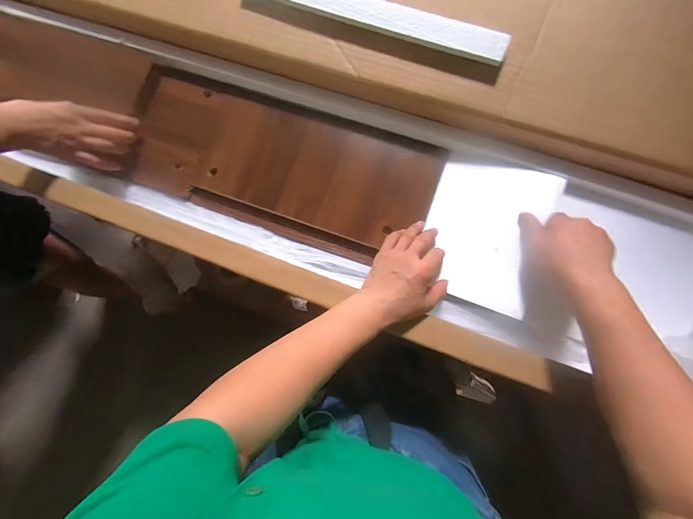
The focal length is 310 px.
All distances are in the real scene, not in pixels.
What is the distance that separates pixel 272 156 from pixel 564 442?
25.38 inches

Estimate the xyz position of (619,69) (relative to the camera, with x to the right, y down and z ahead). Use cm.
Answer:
(33.9, -23.7, 38.5)

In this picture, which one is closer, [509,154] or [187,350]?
[509,154]

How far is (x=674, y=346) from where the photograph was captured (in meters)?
0.38

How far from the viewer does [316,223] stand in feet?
1.54

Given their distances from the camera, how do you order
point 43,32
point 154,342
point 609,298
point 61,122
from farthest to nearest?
point 154,342
point 43,32
point 61,122
point 609,298

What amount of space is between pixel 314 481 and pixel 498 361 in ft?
0.82

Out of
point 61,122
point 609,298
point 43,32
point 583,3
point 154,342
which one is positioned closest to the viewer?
point 609,298

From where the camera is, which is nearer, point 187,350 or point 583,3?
point 583,3

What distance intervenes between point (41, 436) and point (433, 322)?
6.645 ft

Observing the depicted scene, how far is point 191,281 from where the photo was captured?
1.16 metres

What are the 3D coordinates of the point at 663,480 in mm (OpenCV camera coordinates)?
(240, 167, 234)

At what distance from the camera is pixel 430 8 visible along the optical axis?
1.334 ft

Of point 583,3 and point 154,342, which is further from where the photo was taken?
point 154,342

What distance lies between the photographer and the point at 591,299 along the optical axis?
0.30 m

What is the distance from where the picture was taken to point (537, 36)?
37.7cm

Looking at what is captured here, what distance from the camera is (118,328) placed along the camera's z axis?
3.922ft

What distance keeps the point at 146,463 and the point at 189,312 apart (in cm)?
115.4

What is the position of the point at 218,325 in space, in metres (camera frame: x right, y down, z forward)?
(-0.513, 0.264, 1.244)

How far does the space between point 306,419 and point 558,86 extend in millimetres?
539

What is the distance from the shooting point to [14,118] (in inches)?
15.50

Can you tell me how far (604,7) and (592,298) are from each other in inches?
13.72

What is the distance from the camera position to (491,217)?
43.0 centimetres
